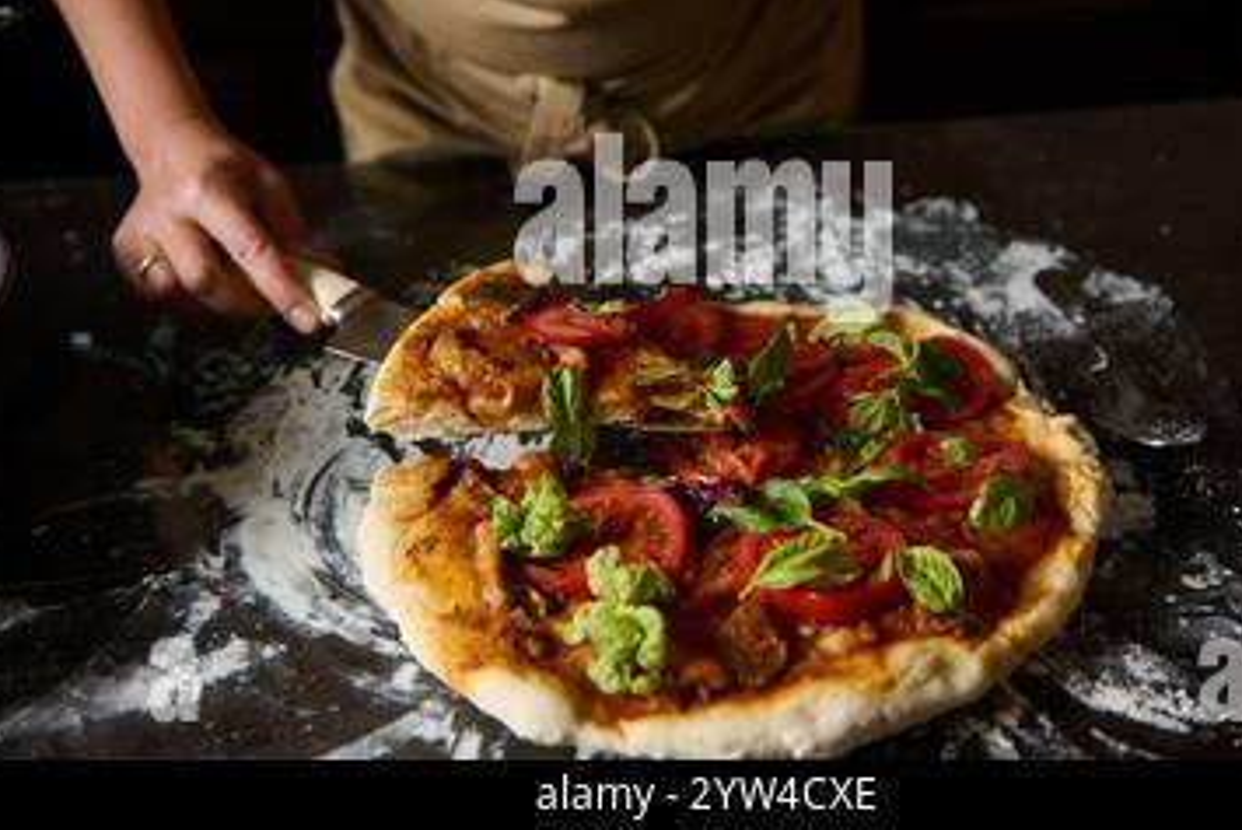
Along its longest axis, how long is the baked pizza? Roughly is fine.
0.31 m
